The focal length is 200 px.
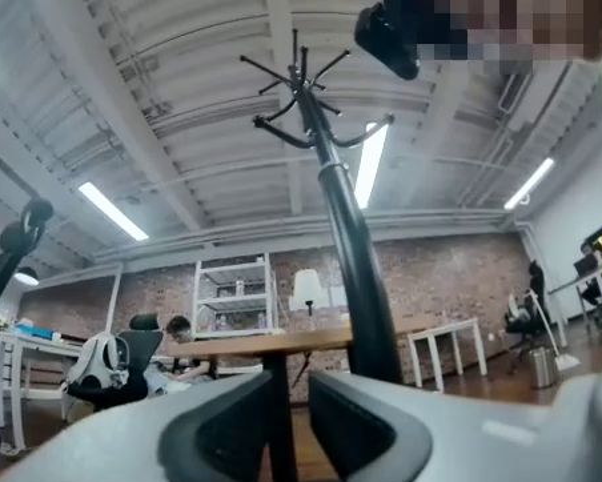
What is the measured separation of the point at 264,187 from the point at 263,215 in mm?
568

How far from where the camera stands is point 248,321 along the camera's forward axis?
2440 mm

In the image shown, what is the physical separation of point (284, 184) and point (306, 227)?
676mm

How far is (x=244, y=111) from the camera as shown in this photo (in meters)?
1.82

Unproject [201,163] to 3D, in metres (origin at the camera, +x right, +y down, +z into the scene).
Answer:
(-1.167, -0.975, 2.224)

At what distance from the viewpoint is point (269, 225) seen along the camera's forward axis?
285.2 centimetres

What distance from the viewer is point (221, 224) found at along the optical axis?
3206 millimetres

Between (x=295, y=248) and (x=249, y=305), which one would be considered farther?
(x=295, y=248)

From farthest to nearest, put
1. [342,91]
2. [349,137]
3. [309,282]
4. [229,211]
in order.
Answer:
[229,211] > [349,137] > [342,91] > [309,282]

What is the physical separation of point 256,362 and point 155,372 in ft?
4.63

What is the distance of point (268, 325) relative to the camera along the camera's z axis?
1918mm

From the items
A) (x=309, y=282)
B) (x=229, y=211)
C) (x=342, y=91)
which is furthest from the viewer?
(x=229, y=211)

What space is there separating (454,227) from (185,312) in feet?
15.39

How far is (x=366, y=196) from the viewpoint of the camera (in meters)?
2.28

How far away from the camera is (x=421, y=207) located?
10.634 ft

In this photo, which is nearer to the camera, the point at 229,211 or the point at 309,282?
the point at 309,282

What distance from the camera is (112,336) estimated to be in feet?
2.83

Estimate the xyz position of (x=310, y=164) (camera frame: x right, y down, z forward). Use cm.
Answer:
(13.0, -95.2, 247.4)

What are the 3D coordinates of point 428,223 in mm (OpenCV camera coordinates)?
(2134, -351, 3160)

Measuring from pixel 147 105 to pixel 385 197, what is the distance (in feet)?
10.47

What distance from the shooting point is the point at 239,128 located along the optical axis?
1970mm

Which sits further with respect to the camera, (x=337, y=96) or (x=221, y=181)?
(x=221, y=181)

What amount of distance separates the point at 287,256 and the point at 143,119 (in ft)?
8.16
